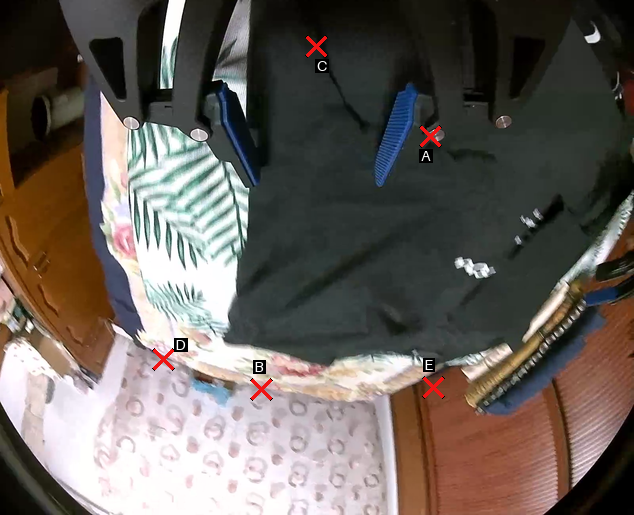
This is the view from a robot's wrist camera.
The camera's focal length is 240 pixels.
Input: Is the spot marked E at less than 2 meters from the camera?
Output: Yes.
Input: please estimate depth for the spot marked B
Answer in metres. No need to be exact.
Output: 1.7 meters.
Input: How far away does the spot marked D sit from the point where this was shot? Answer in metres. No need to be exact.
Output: 1.5 meters.
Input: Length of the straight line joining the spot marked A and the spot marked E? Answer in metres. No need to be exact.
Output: 1.3 meters.
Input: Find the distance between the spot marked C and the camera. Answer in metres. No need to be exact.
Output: 0.1 meters.
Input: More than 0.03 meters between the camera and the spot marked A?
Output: Yes.
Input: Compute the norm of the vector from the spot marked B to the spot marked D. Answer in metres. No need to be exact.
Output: 0.8 meters.
